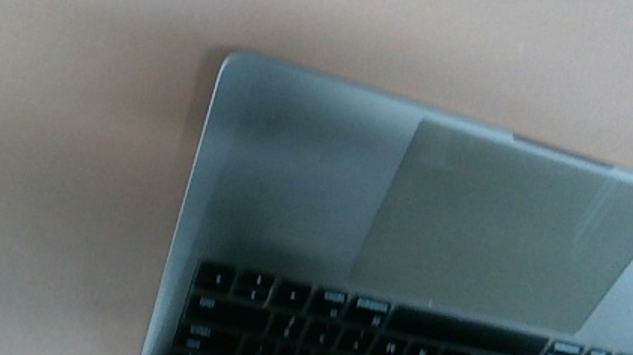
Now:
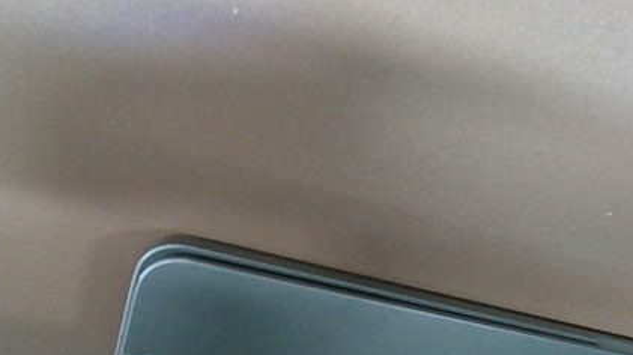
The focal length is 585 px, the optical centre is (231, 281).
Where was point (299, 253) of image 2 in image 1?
[330, 59]
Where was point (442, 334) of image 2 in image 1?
[420, 120]
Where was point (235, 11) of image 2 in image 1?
out of view
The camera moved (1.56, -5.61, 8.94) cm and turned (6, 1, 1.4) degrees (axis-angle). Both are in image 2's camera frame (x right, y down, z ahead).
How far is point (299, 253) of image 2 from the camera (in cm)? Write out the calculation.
Same point in image 1: (330, 59)
Lens distortion: small
Corrected for the turn = (330, 59) rotated by (-6, -1, -1.4) degrees = (312, 125)
Parallax in y = 125 - 253 = -128 px
Pixels from centre = 125 - 281 = -156 px
Depth = (focal length * move down - pixels from centre * move ahead) / parallax = (585 * (-5.61) - (-156) * 8.94) / (-128) = (-3281.85 - (-1394.64)) / (-128) = -1887.21 / (-128) = 14.7 cm
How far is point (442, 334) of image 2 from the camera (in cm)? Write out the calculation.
Same point in image 1: (420, 120)
Lens distortion: small
Corrected for the turn = (420, 120) rotated by (-6, -1, -1.4) degrees = (401, 181)
Parallax in y = 181 - 334 = -153 px
Pixels from centre = 181 - 281 = -100 px
Depth = (focal length * move down - pixels from centre * move ahead) / parallax = (585 * (-5.61) - (-100) * 8.94) / (-153) = (-3281.85 - (-894)) / (-153) = -2387.85 / (-153) = 15.6 cm
